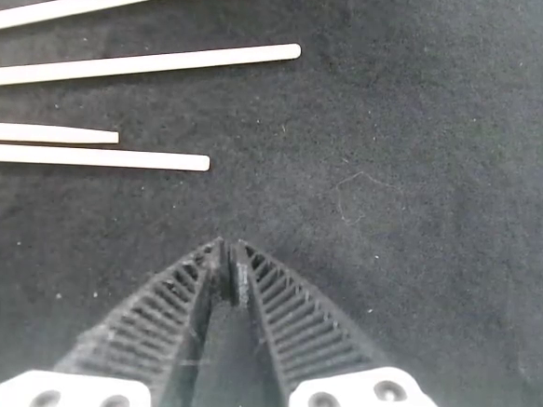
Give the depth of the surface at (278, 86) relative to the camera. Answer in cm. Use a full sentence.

The distance from the camera to the surface at (278, 86) is 17.6 cm.

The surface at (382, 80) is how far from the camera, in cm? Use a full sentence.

The camera sees the surface at (382, 80) at a depth of 18.7 cm.

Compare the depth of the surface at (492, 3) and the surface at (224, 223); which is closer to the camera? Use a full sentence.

Comparing the surface at (492, 3) with the surface at (224, 223), the nearer to the camera is the surface at (224, 223).

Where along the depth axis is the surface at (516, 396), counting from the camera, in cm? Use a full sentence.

Seen from the camera, the surface at (516, 396) lies at a depth of 16.9 cm.

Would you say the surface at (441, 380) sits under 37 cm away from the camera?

Yep.

